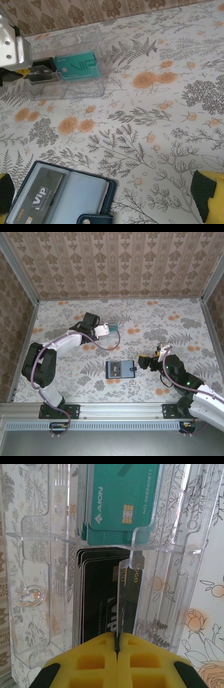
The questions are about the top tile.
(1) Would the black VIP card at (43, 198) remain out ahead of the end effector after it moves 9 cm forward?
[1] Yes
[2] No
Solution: 1
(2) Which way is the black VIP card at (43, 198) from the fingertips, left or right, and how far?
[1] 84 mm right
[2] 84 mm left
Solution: 2
